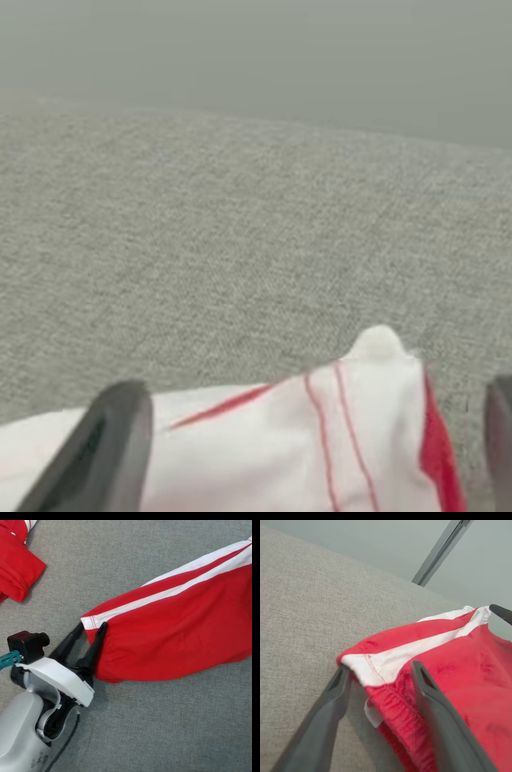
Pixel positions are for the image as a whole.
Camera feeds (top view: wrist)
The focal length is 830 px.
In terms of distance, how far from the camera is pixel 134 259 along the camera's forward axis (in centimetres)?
20.3

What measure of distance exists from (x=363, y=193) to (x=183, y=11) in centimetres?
40.5

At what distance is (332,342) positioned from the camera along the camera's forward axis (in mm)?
166

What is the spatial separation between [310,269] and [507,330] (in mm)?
47

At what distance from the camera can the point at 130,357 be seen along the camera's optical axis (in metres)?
0.174

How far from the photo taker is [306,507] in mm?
109

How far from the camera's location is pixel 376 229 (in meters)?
0.194

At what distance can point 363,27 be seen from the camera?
518 mm

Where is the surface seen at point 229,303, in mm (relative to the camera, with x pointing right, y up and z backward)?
(-6, -10, -182)

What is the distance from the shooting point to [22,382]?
0.175 metres

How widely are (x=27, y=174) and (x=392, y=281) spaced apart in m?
0.122

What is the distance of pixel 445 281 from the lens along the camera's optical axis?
0.175 metres

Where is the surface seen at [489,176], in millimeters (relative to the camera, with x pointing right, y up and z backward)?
(58, 20, -206)
